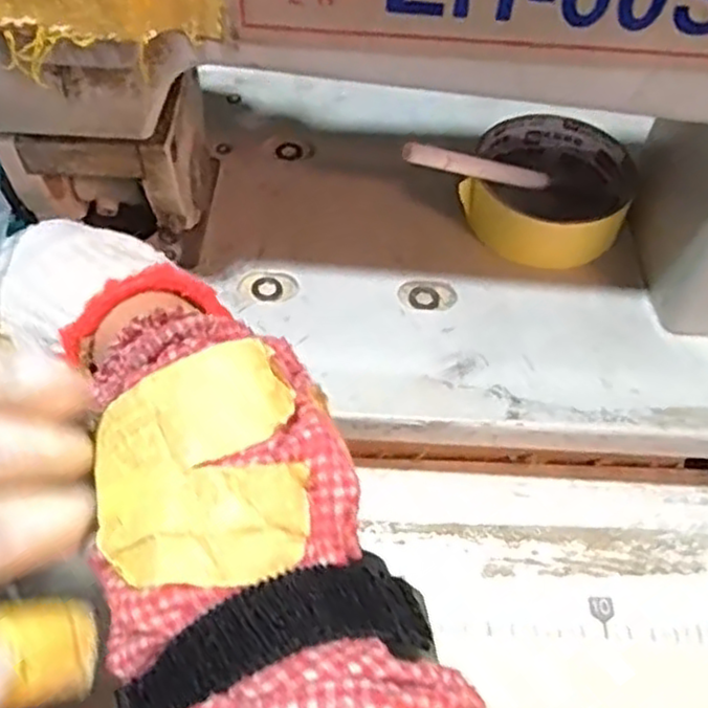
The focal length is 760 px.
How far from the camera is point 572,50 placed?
246mm

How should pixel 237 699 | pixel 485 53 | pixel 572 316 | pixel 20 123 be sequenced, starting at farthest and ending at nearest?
pixel 572 316 → pixel 20 123 → pixel 485 53 → pixel 237 699

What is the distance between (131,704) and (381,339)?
194mm

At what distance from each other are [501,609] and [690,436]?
0.110m

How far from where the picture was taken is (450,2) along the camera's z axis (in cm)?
23.6

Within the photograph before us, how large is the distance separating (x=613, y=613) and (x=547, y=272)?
0.160 metres

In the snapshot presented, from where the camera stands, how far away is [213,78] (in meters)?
0.451

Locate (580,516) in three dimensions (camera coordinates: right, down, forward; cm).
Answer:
(10.6, 7.6, 35.7)

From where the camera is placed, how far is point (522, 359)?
342 mm

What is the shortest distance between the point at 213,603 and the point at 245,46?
0.578ft

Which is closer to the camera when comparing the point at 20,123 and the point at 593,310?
the point at 20,123

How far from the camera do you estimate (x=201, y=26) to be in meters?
0.247

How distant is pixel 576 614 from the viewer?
0.329m

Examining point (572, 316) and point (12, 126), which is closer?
point (12, 126)

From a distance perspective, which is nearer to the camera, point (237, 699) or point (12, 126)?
point (237, 699)

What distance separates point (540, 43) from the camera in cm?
24.5

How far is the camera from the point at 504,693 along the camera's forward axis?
30.7 centimetres

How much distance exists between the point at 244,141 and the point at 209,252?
3.42 inches

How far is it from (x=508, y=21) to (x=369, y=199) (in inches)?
6.58

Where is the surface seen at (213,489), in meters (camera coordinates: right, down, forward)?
(-0.035, 0.034, 0.191)

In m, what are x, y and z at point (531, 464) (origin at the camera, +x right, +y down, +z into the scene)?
(0.087, 0.054, 0.372)

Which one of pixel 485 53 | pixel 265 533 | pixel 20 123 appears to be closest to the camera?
pixel 265 533

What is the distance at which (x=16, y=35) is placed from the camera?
238 millimetres
